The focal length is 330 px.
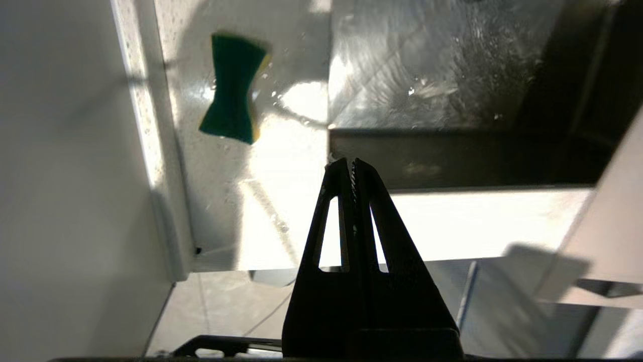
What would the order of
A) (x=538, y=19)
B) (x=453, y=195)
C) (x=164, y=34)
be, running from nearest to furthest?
1. (x=164, y=34)
2. (x=453, y=195)
3. (x=538, y=19)

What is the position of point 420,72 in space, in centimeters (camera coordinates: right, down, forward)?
(16.5, -18.9, 54.5)

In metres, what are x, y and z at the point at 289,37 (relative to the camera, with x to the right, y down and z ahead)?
(-0.030, -0.135, 0.297)

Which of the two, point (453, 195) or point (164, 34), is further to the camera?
point (453, 195)

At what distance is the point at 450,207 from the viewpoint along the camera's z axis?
395 mm

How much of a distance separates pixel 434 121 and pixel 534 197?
0.725 feet

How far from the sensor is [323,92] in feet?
1.051

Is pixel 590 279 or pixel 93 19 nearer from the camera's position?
pixel 93 19

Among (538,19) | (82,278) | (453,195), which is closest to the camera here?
(82,278)

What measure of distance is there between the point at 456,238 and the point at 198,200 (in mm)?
317

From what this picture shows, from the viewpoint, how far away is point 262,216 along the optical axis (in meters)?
0.372

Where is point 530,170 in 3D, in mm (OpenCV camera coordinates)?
(287, -20, 445)

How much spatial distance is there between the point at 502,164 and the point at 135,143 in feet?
1.490

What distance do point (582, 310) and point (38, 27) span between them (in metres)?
0.865

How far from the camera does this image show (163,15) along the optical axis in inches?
10.87

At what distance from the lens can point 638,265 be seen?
18.69 inches

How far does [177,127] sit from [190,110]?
0.022 metres

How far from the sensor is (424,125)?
0.571m

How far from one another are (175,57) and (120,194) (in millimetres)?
131

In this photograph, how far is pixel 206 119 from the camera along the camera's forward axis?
0.304 meters

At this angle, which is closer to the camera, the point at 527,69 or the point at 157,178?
the point at 157,178

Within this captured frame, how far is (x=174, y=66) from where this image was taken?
29.3 centimetres

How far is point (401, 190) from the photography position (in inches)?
15.09
